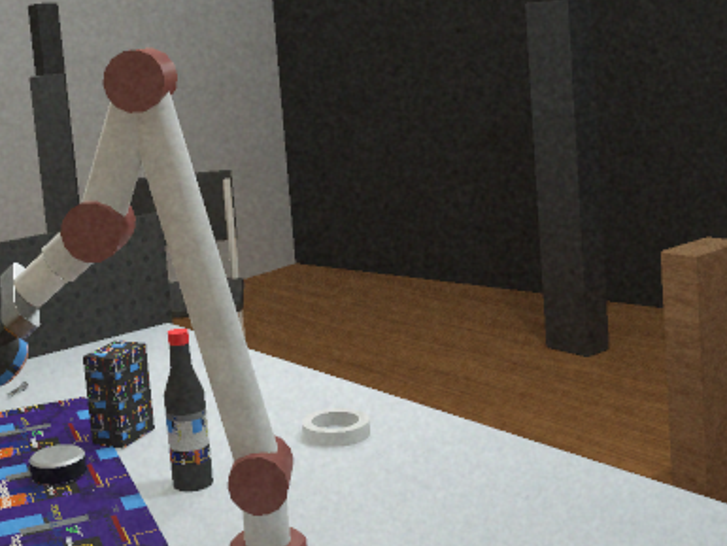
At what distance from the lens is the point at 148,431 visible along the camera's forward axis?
1832 mm

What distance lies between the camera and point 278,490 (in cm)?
131.1

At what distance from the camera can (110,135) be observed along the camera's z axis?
123.5cm

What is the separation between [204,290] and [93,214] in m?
0.157

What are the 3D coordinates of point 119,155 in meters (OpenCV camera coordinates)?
(-0.281, -0.134, 1.238)

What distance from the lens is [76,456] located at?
1653 mm

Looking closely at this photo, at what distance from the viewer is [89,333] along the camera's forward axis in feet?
7.851

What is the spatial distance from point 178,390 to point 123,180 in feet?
1.393

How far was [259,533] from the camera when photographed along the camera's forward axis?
4.386ft

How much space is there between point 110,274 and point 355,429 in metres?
0.890

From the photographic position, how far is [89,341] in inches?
94.31

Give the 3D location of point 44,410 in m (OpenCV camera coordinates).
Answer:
(-0.580, 0.254, 1.967)

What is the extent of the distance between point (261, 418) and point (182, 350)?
296 mm

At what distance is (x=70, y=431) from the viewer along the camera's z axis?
1857mm

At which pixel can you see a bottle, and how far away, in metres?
(185, 418), 1.578 metres
